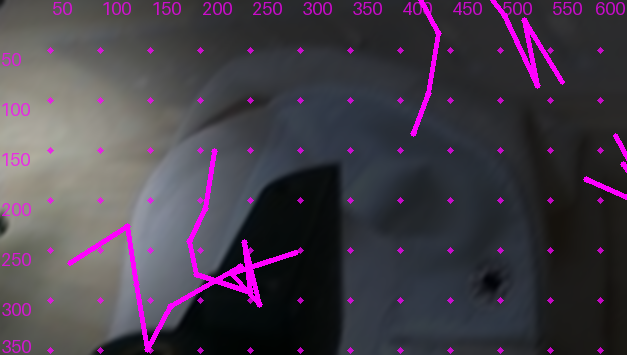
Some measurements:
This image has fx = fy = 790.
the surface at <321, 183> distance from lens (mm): 104
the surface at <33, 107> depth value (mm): 532
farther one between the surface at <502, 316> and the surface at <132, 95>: surface at <132, 95>
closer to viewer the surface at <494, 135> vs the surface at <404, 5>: surface at <494, 135>
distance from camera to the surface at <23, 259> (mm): 460
